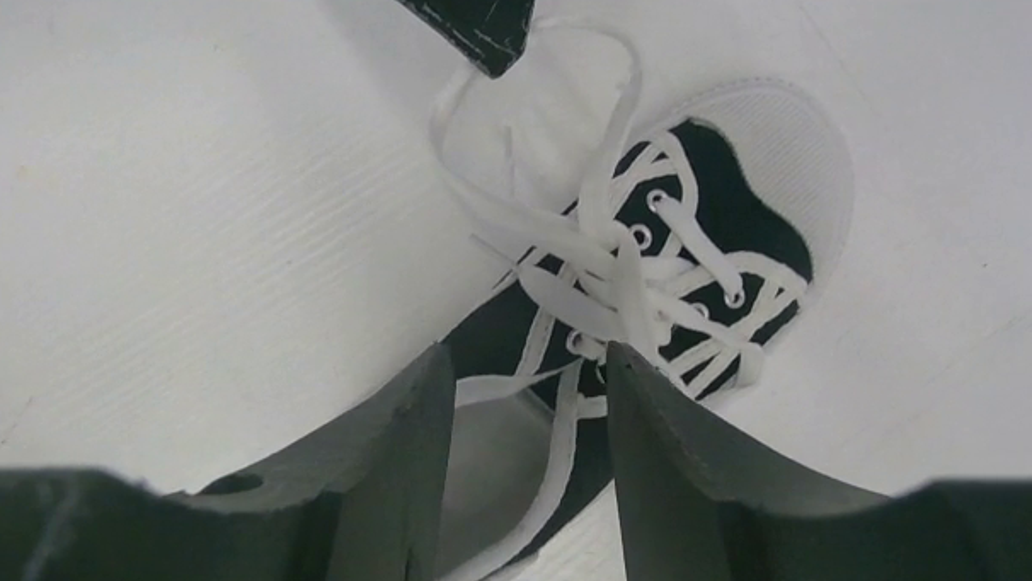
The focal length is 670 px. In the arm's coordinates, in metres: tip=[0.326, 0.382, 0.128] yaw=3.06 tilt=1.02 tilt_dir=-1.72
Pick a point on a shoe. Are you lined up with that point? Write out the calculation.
Shoe: at (700, 235)
Spot straight below the gripper: (516, 363)
Gap right in the image ~ 0.064 m
Gap up in the image ~ 0.041 m
Image right, in the arm's axes = (cos(yaw), sin(yaw)) = (cos(3.06), sin(3.06)) = (-0.997, 0.082)
Image up, in the arm's axes = (-sin(yaw), cos(yaw)) = (-0.082, -0.997)
Move = gap right * image right + gap up * image up = 0.064 * (-0.997, 0.082) + 0.041 * (-0.082, -0.997) = (-0.067, -0.036) m
Target = tip + move = (0.326, 0.382) + (-0.067, -0.036) = (0.259, 0.346) m
Distance to move = sqrt((-0.067)**2 + (-0.036)**2) = 0.076 m
Lined up (within 0.02 m)? 0.076 >= 0.02, so no
